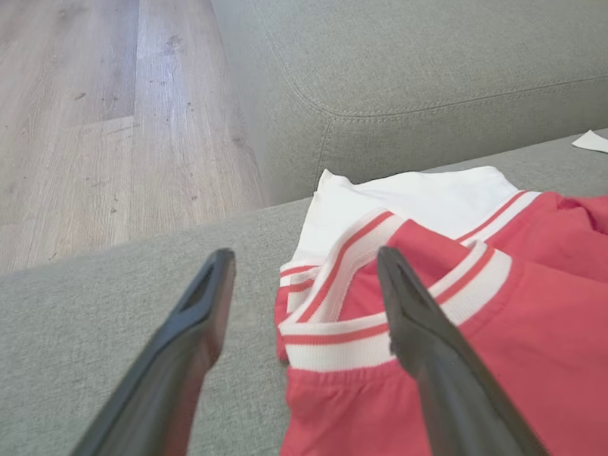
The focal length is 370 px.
Q: How far is the spot at <272, 231> from where the picture was taken? Answer in centimetres. Use a full sentence.
A: Along the camera's viewing axis, the spot at <272, 231> is 24.0 cm out.
Q: How much further from the camera does the spot at <69, 66> appear to be than the spot at <180, 451>? Answer in centimetres. Use a full sentence.
A: The front-to-back separation from the spot at <180, 451> back to the spot at <69, 66> is 105.6 cm.
Q: The spot at <521, 324> is how far from the camera? Answer in centimetres. Use a full sentence.
A: The spot at <521, 324> lies at roughly 13.5 cm from the camera.
Q: Say the depth of the spot at <468, 196>. Answer in centimetres. Use a full sentence.
A: The distance between the lens and the spot at <468, 196> is 24.6 cm.
Q: Could you check if the spot at <574, 336> is closer to the camera than 20 cm? Return a boolean.
A: true
Q: Checking: how far is the spot at <1, 185> from my camera right now? Answer in centimetres. Use a full sentence.
A: The estimated depth of the spot at <1, 185> from the camera is 80.0 cm.
